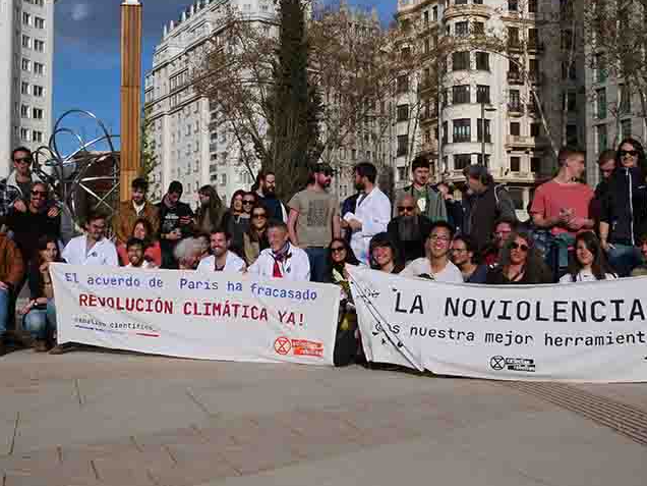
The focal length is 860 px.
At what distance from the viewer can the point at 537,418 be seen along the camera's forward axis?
5.77 m

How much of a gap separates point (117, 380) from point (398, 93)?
32785 millimetres

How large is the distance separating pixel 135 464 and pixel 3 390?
9.15 ft

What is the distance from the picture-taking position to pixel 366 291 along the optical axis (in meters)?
8.47

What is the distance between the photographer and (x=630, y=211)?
347 inches

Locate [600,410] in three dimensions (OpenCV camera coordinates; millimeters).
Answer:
(1963, 1182, 6176)

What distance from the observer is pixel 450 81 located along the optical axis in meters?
48.0

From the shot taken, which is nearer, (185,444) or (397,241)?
(185,444)

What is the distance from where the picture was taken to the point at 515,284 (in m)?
7.91

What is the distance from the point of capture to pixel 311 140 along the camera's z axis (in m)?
34.0

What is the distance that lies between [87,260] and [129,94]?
10.3ft

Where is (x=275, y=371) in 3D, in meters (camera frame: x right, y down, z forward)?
(-0.46, 1.21, 8.14)

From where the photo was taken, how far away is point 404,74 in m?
38.7

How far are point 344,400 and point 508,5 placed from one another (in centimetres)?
6838

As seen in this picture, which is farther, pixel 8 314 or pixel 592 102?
pixel 592 102

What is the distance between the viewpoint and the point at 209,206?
11.3 meters

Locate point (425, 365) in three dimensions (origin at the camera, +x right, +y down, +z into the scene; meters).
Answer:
(0.95, 1.13, 8.05)

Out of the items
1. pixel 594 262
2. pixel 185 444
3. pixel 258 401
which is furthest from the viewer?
pixel 594 262

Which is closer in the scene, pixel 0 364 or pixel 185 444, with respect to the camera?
pixel 185 444

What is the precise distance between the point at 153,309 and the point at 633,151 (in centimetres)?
527

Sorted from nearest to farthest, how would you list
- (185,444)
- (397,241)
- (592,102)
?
(185,444) → (397,241) → (592,102)

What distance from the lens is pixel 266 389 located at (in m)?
6.94

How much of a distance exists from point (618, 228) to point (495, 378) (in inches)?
90.4
